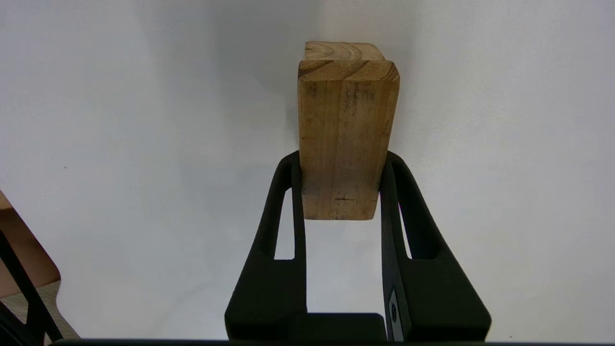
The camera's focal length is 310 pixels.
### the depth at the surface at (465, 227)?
24.2 centimeters

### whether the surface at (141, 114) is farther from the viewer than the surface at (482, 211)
No

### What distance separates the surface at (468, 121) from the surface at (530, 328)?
28.2 centimeters

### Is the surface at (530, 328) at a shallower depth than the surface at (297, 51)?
No

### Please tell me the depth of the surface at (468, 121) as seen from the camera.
19.2 centimeters

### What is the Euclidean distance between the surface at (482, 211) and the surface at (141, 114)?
24.2 centimeters

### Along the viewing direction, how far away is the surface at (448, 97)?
18.3 centimeters

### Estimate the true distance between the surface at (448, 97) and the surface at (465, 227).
11.2 centimeters

